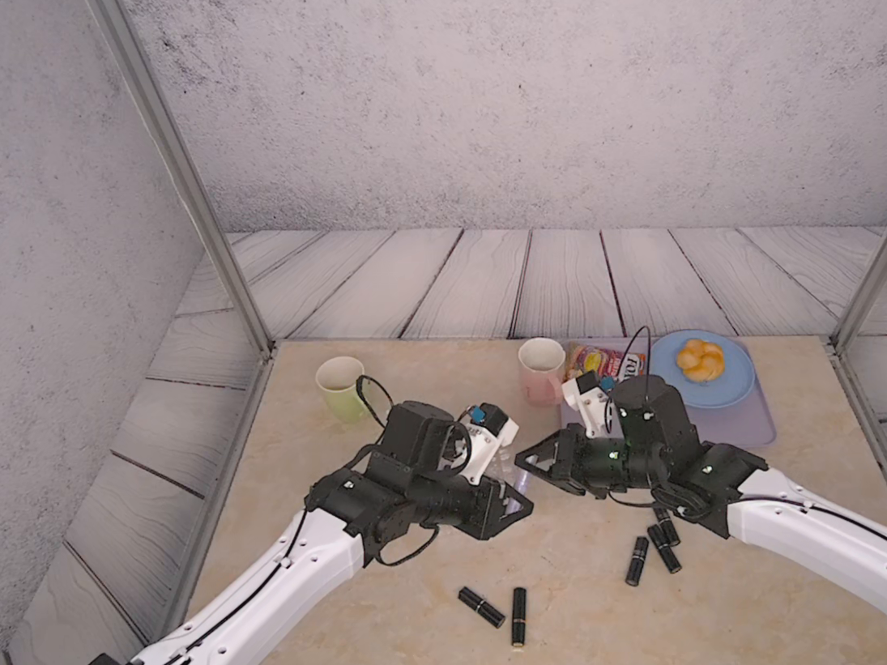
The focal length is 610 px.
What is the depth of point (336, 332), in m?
1.262
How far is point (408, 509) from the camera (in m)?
0.595
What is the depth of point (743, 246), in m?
1.107
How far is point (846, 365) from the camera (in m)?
1.253
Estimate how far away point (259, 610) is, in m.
0.465
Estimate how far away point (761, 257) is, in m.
1.127
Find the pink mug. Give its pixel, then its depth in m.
(539, 360), 1.072 m
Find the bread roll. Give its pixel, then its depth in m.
(701, 361), 1.150 m
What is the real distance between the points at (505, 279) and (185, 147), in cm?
56.1
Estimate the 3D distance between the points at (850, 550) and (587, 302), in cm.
77.7
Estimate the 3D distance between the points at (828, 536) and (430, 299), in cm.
86.2
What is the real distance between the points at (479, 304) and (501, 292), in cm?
5.3
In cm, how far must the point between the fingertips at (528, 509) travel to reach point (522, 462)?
6.4
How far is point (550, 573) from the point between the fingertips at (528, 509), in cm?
21.1
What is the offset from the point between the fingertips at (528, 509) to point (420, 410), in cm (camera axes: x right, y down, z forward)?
-11.3, -12.9, -13.2
